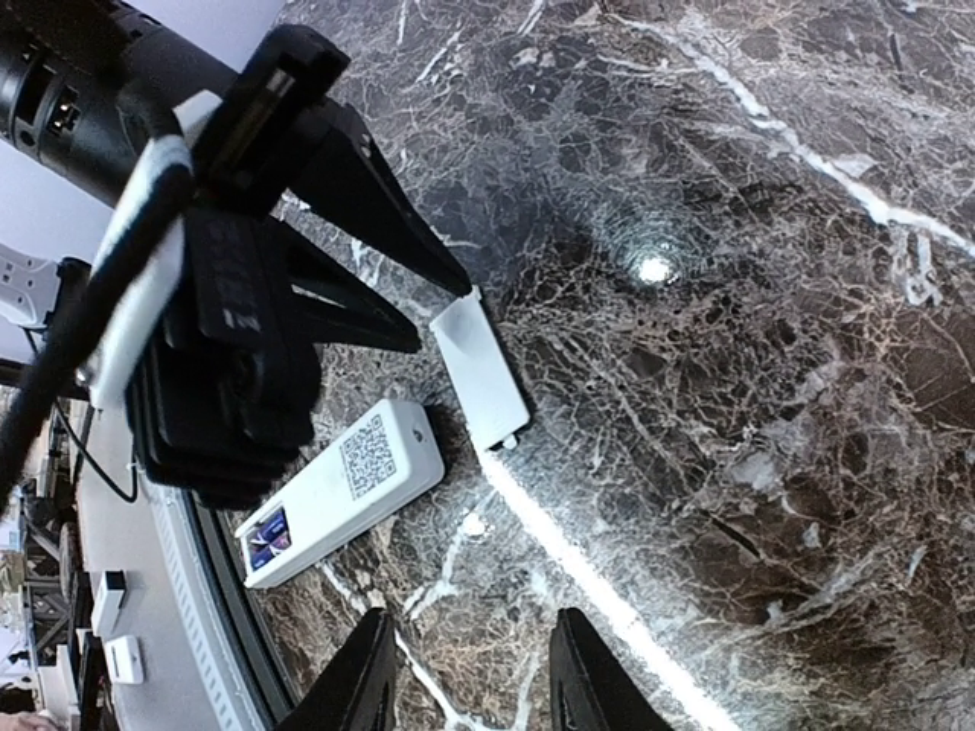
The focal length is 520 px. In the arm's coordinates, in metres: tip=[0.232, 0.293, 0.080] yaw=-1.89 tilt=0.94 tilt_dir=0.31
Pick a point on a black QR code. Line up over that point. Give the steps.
Black QR code: pixel (367, 456)
Going straight down, the gripper lands at: (619, 582)
Error right in the picture ≈ -0.093 m
Error up in the picture ≈ 0.044 m
Picture right, in the arm's axes = (cos(yaw), sin(yaw)) = (cos(-1.89), sin(-1.89)) = (-0.314, -0.949)
Picture up, in the arm's axes = (-sin(yaw), cos(yaw)) = (0.949, -0.314)
Move = error right × picture right + error up × picture up = -0.093 × (-0.314, -0.949) + 0.044 × (0.949, -0.314) = (0.071, 0.074) m
Goal = tip + move = (0.232, 0.293) + (0.071, 0.074) = (0.303, 0.367) m
Distance to move = √(0.071² + 0.074²) = 0.103 m
Lined up already (within 0.02 m)? 0.103 ≥ 0.02, so no
